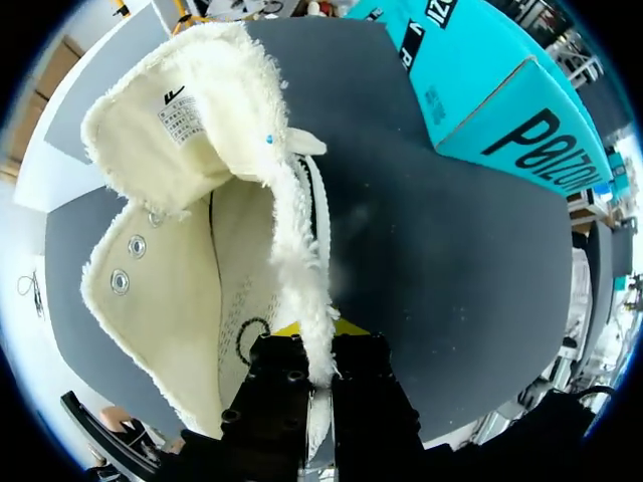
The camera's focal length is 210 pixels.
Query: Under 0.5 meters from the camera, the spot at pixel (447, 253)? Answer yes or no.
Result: yes
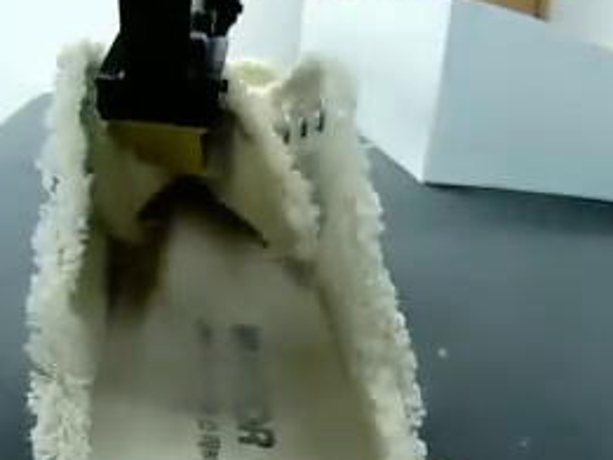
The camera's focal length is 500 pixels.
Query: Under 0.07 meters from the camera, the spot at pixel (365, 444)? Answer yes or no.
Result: no
